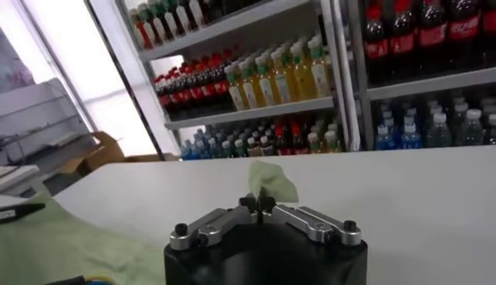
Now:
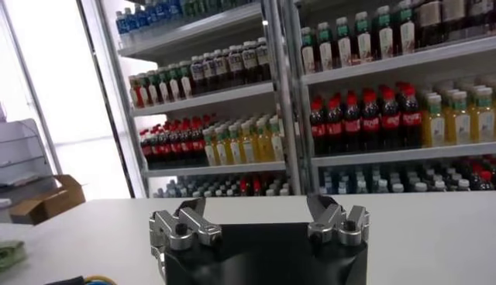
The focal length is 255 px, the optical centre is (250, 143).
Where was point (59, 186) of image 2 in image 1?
[97, 142]
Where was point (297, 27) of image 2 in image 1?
out of view
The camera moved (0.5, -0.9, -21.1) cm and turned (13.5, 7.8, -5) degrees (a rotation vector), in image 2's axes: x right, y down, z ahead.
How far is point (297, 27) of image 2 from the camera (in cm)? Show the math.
Match in image 1: out of view, so can't triangulate
Depth: about 96.5 cm
